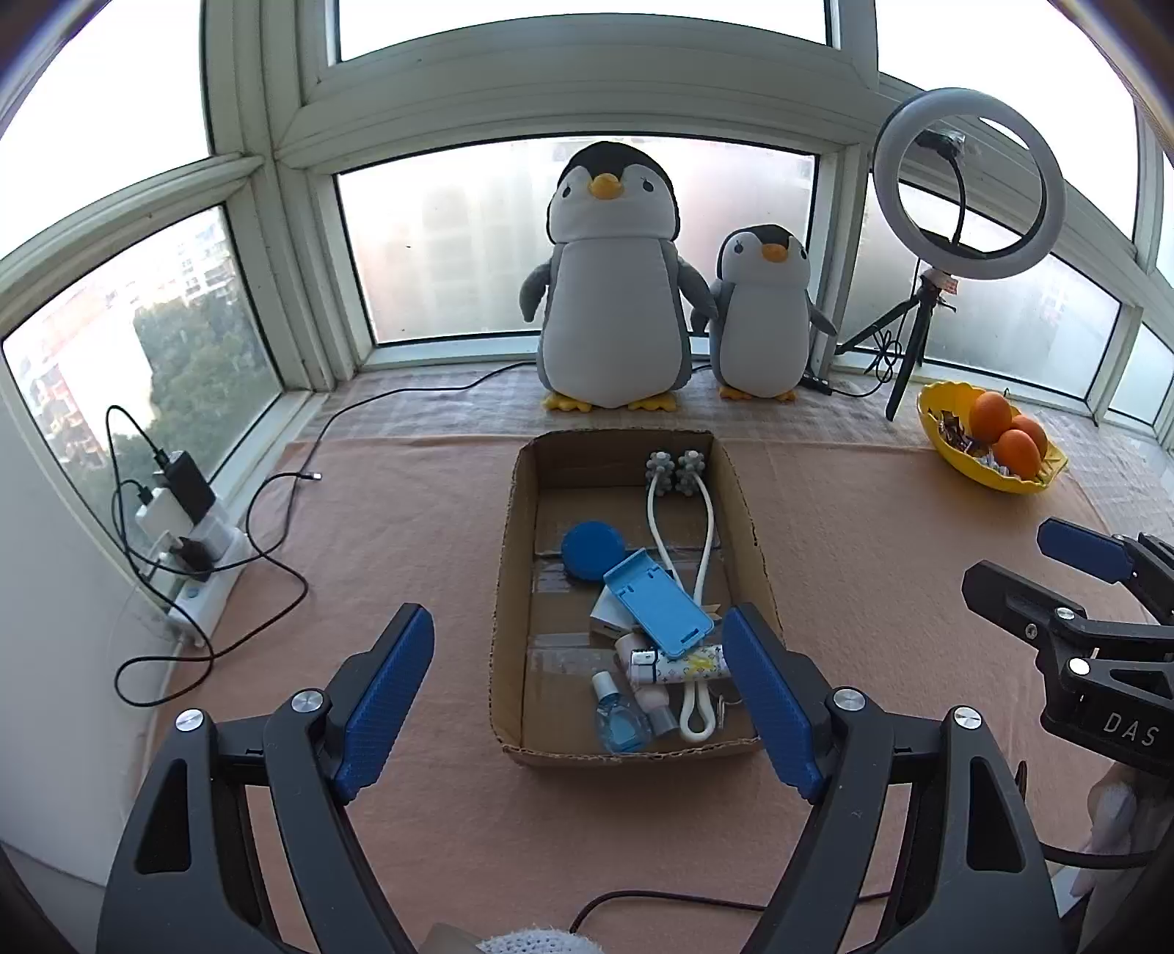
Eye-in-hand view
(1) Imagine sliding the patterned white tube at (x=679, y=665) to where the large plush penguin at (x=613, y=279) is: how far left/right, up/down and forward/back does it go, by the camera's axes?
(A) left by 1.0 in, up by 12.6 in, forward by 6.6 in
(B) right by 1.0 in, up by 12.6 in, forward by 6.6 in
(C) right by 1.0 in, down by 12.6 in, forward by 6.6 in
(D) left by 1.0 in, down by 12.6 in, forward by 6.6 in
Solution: (A)
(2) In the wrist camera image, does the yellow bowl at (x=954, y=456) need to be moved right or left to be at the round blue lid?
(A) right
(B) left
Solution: (B)
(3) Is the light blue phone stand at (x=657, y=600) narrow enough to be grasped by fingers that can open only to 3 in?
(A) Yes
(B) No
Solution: (A)
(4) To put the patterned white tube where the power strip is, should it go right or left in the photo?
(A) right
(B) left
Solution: (B)
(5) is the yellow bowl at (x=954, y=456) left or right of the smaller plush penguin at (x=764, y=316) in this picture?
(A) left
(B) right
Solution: (B)
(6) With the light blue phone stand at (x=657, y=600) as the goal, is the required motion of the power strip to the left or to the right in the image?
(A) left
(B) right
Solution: (B)
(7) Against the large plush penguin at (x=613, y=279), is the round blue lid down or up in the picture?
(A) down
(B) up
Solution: (A)
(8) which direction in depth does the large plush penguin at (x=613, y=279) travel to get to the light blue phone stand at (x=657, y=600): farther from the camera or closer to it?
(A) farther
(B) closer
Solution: (B)
